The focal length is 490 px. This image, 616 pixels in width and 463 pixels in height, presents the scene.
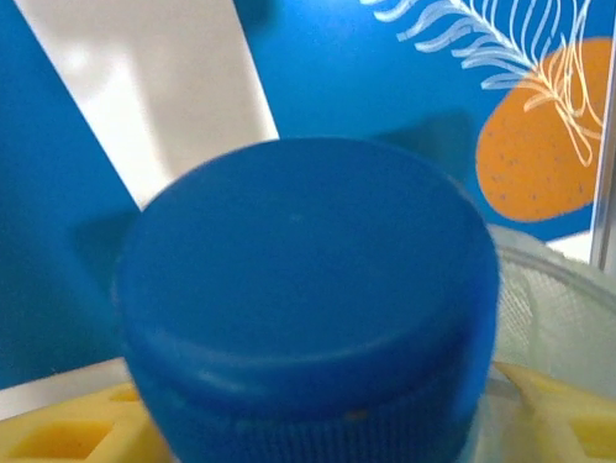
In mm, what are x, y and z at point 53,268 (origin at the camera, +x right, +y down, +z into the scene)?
(-212, 31, 411)

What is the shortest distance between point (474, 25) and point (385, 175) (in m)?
0.299

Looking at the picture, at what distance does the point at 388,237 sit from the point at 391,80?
301 mm

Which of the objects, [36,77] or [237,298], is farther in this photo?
[36,77]

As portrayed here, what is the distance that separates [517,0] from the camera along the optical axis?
0.311 m

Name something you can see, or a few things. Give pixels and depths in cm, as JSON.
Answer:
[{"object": "blue cap", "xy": [301, 320], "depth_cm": 5.4}]

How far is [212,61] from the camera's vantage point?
0.319 metres

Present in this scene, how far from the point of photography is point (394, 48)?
0.325 metres

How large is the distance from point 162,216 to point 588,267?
226mm

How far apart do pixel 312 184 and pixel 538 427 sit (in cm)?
4.7

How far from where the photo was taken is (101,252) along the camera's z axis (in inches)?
16.01

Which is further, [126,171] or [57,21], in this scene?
[126,171]

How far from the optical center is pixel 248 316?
0.055 meters

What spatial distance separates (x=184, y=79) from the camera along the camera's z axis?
325 mm

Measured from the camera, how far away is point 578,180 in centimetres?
40.8

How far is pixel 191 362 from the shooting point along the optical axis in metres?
0.052

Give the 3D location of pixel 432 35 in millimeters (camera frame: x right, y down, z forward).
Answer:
(84, -133, 321)

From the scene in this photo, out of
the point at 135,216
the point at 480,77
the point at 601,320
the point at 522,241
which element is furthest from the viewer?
the point at 135,216
